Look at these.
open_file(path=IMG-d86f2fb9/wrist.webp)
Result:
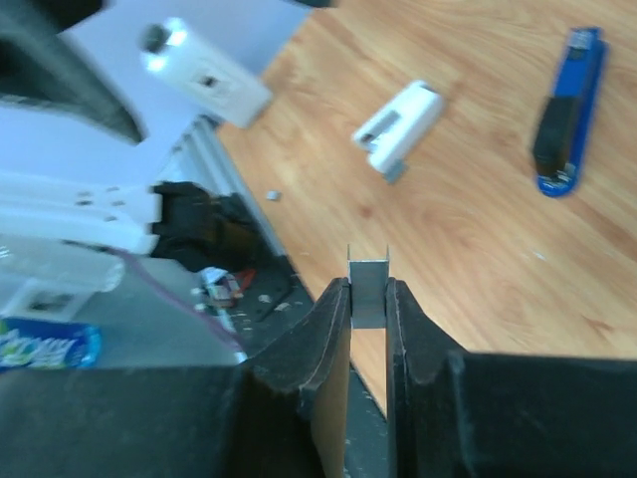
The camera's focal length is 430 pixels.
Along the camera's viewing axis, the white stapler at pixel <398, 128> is 46.8 centimeters out.
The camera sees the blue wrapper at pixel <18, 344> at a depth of 61.9 centimeters.
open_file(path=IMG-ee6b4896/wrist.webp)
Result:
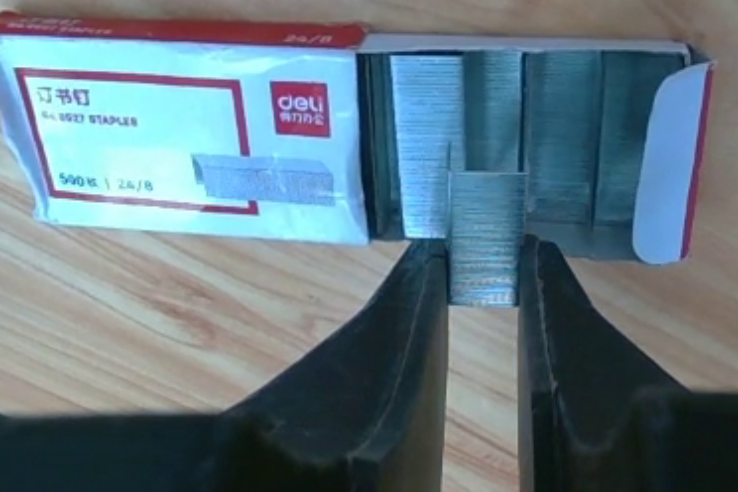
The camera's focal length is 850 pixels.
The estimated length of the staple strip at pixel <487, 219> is 2.3 centimeters.
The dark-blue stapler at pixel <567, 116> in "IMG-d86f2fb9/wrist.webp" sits 34.2 centimeters from the camera.
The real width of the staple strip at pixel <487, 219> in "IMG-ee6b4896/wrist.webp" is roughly 1.3 centimeters.
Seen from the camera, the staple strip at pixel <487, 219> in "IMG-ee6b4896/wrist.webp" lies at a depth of 14.5 centimeters.
